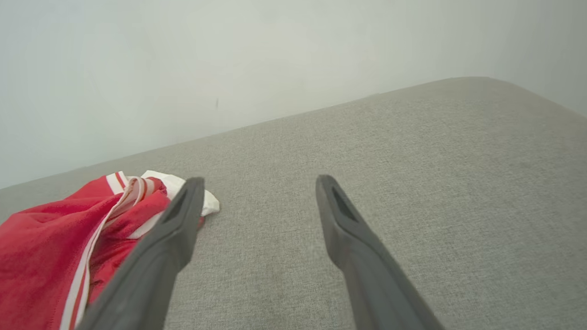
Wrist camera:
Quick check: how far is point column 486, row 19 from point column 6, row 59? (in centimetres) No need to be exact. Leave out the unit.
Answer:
96
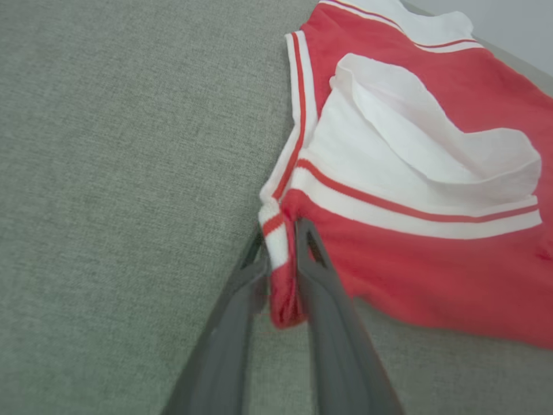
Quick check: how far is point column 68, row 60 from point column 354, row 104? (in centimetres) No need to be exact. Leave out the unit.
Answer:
16
